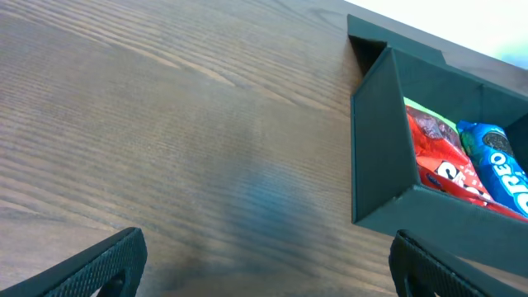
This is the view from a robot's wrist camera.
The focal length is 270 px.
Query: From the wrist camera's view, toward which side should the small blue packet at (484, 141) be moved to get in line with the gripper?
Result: left
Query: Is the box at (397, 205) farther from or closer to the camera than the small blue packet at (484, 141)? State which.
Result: closer
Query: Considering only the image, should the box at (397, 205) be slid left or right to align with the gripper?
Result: left
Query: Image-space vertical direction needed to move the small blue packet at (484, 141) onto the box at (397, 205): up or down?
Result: down
